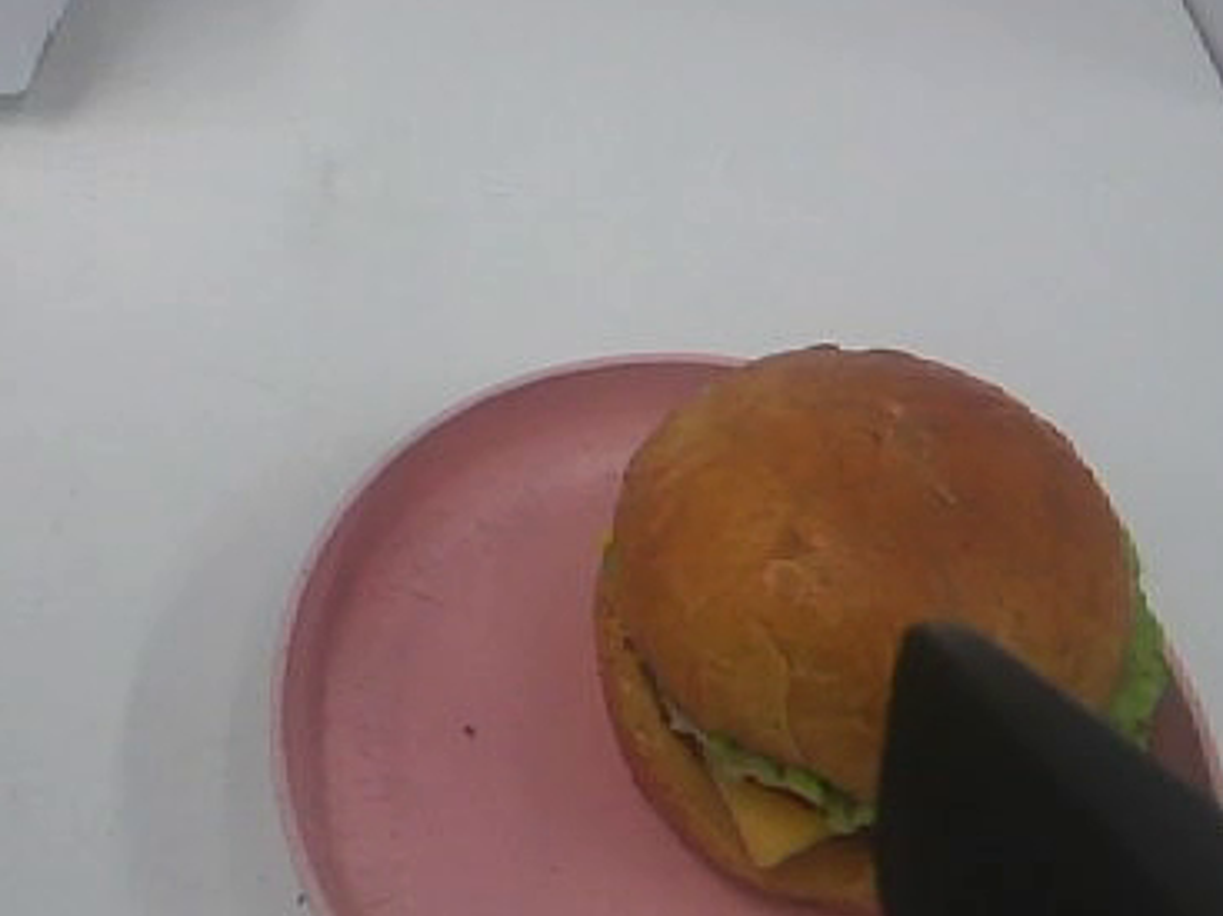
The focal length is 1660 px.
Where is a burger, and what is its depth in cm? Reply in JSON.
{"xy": [864, 611], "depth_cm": 30.1}
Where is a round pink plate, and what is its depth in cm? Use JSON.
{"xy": [451, 837], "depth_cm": 36.4}
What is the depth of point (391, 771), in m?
0.374
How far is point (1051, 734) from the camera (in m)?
0.102
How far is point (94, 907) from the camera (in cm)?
35.9
